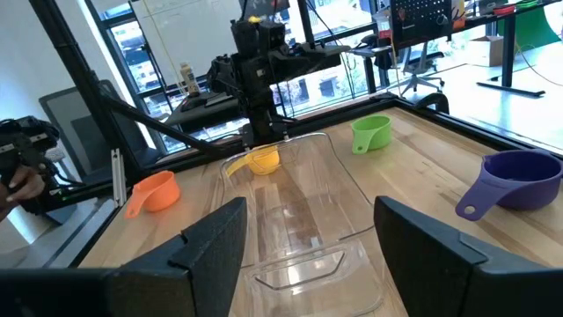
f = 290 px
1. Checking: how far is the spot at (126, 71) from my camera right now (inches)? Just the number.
130.8
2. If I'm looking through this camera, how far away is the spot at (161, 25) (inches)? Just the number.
95.6
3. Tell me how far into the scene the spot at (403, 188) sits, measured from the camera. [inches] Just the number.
17.2
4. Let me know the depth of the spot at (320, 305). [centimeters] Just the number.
29.5
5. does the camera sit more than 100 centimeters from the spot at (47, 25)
No
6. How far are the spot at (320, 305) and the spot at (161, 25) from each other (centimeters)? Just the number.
273.5
